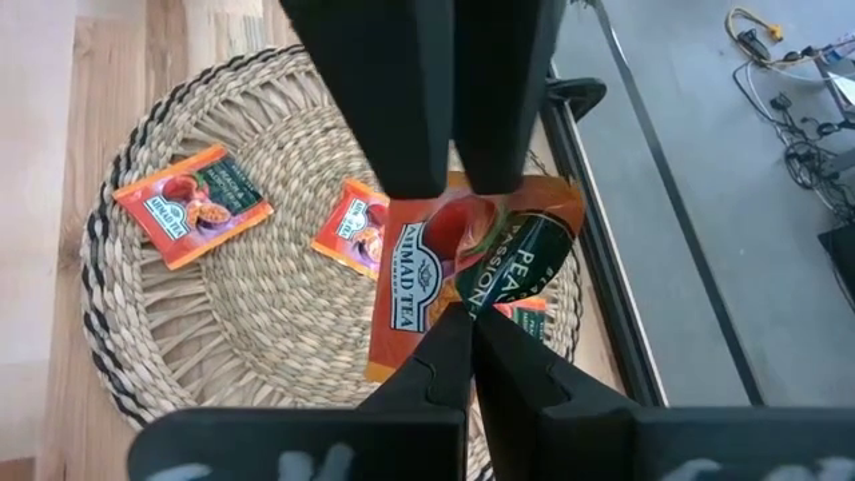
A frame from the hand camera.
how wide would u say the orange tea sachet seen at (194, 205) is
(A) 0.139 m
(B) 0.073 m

B

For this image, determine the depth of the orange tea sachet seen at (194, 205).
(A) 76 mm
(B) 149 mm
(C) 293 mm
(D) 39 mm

C

